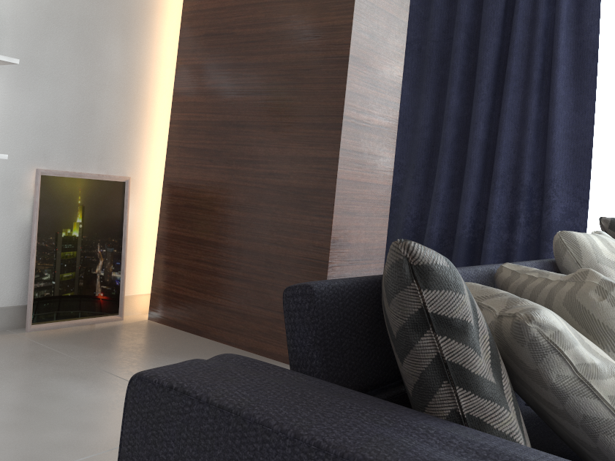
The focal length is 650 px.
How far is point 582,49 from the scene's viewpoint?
141 inches

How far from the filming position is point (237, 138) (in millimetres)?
2927

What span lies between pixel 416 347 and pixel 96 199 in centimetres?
258

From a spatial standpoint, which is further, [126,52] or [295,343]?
[126,52]

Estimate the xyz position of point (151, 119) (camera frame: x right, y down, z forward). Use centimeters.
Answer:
(-80, -57, 326)

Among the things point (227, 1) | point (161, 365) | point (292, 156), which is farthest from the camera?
point (227, 1)

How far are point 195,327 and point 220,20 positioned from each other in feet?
4.78

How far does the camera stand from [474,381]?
0.74 meters

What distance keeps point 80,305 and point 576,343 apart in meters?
2.57

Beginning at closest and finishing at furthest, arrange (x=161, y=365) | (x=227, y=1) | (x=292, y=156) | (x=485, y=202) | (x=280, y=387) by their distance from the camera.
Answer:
(x=280, y=387), (x=161, y=365), (x=292, y=156), (x=227, y=1), (x=485, y=202)

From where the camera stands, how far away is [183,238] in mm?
3129

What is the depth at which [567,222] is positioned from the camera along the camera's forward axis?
3.66 m

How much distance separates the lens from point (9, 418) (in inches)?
74.4

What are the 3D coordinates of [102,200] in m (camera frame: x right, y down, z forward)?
(-0.98, -0.14, 3.08)

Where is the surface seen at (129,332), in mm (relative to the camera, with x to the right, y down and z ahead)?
(-807, 459, 2975)

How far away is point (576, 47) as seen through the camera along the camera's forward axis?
3.62m

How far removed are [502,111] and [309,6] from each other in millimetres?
1629

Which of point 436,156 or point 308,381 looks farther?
point 436,156

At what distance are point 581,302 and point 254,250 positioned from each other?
188cm

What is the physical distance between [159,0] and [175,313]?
158 cm

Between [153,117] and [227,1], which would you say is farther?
[153,117]

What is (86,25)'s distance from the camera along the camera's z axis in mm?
2884

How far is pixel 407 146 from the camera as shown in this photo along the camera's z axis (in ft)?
13.9
